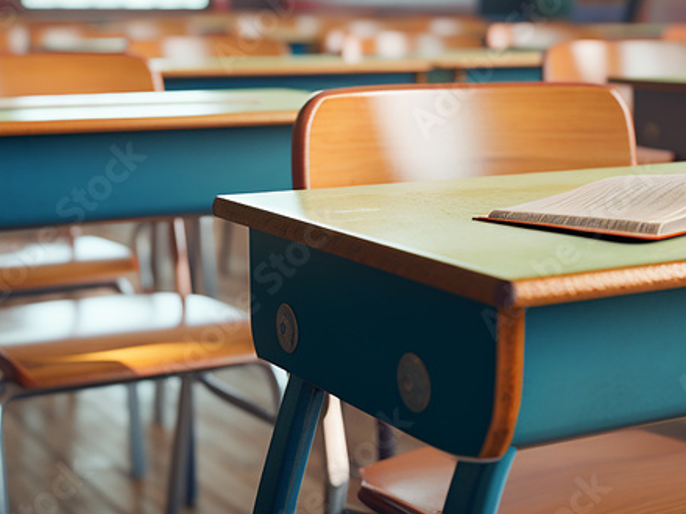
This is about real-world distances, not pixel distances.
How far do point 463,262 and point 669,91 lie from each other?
2.14 m

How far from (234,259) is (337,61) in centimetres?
168

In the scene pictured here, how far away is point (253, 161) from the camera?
1906 mm

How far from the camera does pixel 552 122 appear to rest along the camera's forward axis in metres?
1.46

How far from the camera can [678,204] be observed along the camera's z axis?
0.93 metres

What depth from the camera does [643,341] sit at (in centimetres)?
88

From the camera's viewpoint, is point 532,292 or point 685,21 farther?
point 685,21

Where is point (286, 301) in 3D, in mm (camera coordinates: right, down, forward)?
(-45, 35, 1041)

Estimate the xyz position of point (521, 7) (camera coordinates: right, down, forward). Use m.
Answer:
(1.13, -1.59, 8.26)

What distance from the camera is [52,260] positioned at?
2473 mm

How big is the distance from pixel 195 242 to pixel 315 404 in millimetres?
1377

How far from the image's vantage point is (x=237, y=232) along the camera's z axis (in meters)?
4.89

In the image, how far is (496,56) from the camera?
3945mm

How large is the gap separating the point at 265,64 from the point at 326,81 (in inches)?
6.3

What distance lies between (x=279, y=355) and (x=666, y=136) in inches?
78.0

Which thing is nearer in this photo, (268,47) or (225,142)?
(225,142)

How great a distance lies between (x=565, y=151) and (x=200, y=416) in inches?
68.6

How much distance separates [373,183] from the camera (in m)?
1.34

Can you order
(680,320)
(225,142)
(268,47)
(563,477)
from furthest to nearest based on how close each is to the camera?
(268,47) > (225,142) > (563,477) > (680,320)

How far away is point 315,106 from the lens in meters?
1.29

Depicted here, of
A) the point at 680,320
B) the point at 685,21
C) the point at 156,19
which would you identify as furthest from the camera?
the point at 156,19

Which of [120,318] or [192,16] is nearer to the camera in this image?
[120,318]

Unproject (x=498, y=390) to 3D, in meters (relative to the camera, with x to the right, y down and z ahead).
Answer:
(0.10, 0.08, 0.81)
